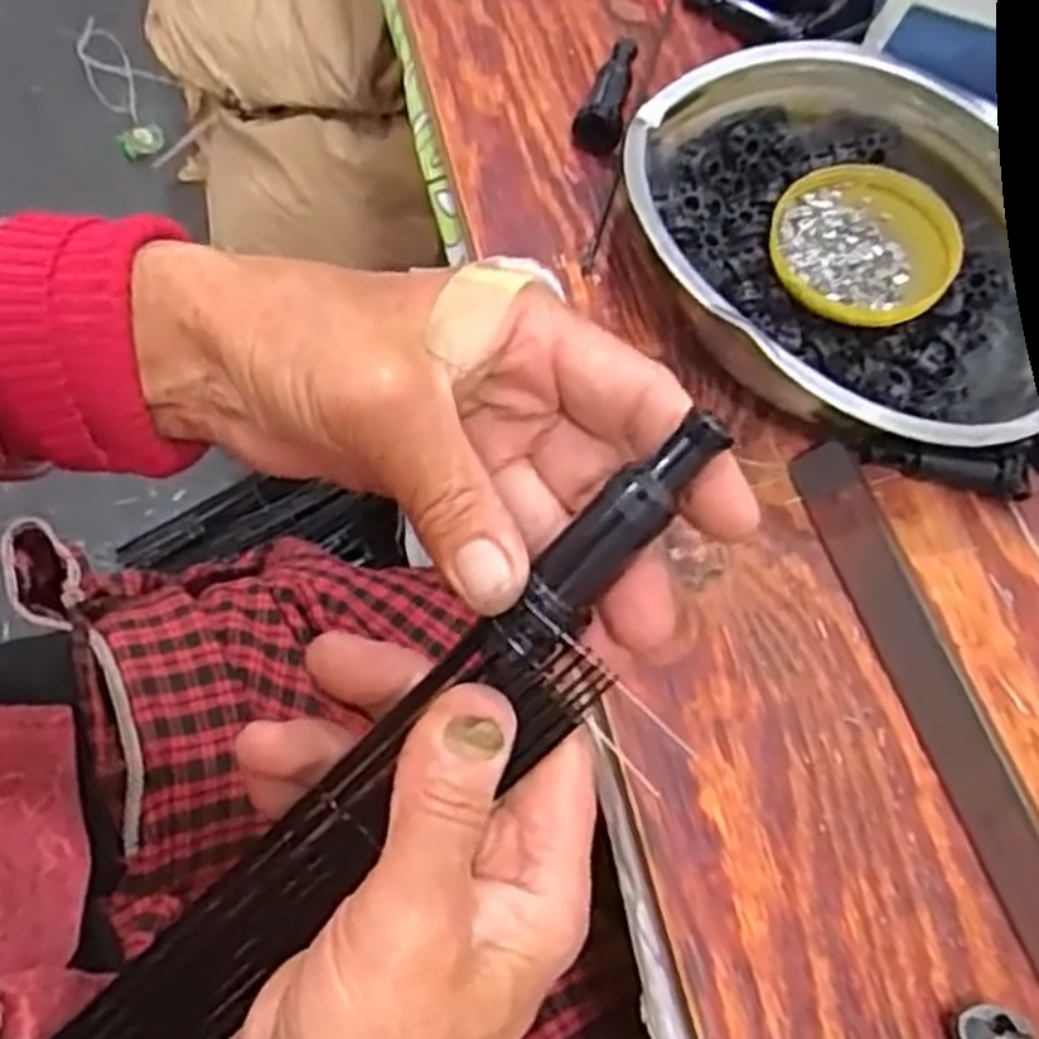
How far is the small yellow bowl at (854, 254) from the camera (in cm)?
47.0
